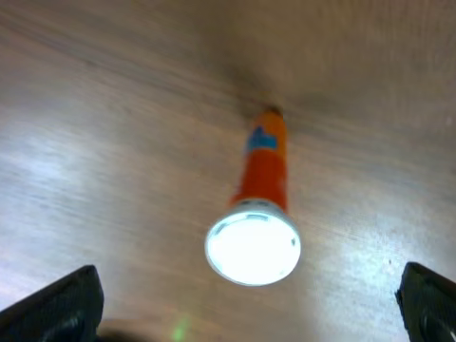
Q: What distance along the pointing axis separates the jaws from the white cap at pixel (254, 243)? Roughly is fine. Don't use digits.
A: Two centimetres
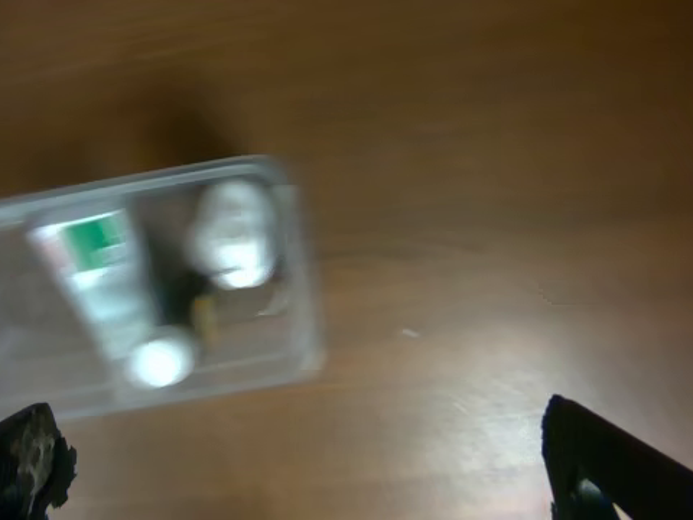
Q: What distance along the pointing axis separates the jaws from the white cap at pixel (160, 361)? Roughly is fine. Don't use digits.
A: Fourteen centimetres
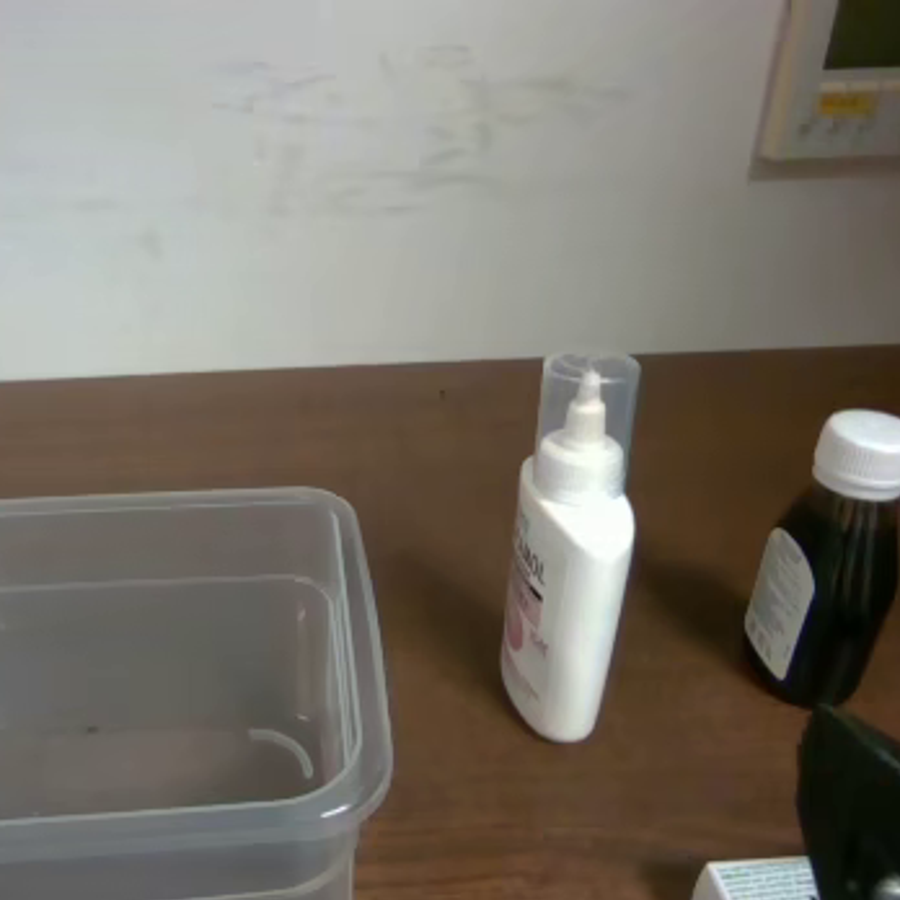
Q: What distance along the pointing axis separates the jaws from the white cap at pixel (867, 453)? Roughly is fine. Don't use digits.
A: Nineteen centimetres
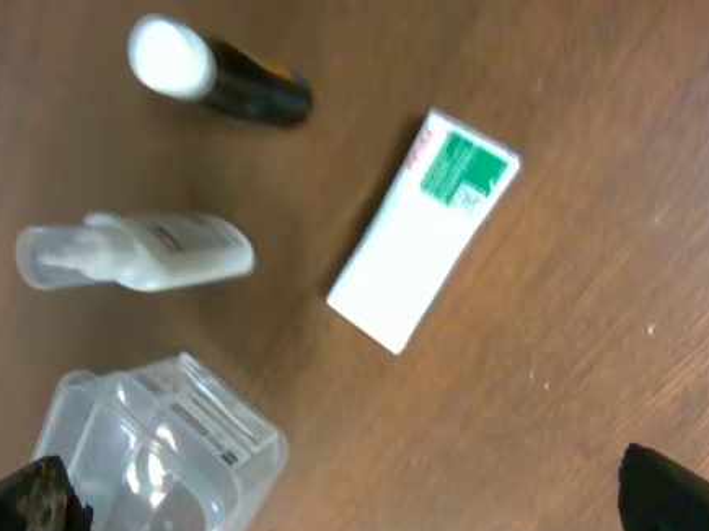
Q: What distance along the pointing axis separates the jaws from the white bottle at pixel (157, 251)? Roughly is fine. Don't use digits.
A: Nineteen centimetres
